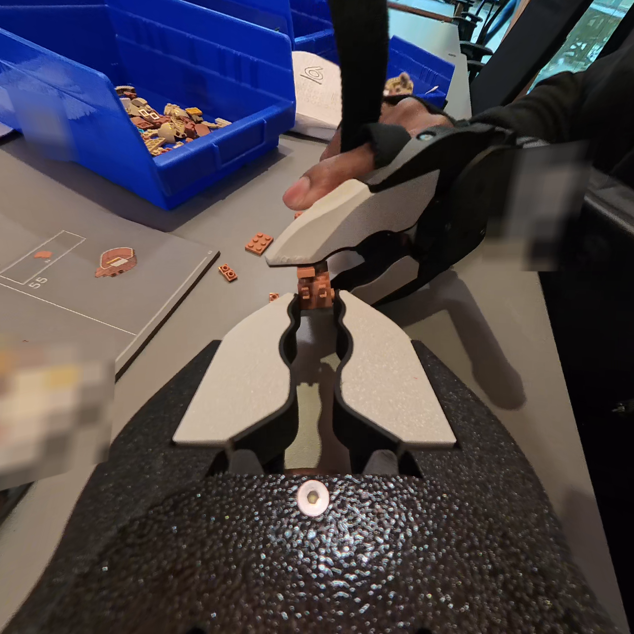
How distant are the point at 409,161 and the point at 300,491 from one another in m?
0.129

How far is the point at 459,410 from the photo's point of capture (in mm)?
70

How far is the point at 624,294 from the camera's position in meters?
0.116

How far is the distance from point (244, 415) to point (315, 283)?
0.244 feet

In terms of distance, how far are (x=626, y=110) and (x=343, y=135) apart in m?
0.294

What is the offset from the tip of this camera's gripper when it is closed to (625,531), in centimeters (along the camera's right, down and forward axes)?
(17.8, 13.4, 1.0)

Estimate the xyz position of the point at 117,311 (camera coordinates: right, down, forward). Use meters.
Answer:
(-0.139, -0.004, 0.185)

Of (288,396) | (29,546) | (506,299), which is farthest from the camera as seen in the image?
(506,299)

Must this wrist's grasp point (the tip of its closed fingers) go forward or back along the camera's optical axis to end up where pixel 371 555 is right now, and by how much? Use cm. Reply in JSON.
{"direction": "back", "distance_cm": 10.1}

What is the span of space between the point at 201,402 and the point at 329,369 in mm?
121

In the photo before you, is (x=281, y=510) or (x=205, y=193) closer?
(x=281, y=510)

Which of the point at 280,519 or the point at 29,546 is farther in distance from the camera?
the point at 29,546

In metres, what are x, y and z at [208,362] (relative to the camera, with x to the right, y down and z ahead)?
(-0.034, 0.014, 0.084)

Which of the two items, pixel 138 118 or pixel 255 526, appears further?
pixel 138 118

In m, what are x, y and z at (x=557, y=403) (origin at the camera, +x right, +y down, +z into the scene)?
(0.175, 0.063, 0.193)

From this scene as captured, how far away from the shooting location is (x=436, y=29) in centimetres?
158.6

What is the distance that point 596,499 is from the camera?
0.160m

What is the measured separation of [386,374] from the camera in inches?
3.15

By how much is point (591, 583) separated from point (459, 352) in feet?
0.439

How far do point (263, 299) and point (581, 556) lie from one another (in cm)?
24.3

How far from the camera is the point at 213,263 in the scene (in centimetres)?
22.5

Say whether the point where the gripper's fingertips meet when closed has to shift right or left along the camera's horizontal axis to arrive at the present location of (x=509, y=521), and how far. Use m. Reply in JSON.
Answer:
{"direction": "right", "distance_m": 0.037}

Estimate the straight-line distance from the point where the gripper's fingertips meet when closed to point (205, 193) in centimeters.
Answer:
21.1

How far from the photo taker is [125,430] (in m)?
0.065

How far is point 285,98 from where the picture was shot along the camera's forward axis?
1.012 ft

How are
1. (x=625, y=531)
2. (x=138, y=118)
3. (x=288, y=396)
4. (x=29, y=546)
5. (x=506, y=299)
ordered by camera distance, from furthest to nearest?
(x=138, y=118) > (x=506, y=299) > (x=625, y=531) > (x=29, y=546) > (x=288, y=396)

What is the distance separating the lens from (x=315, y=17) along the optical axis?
1.744ft
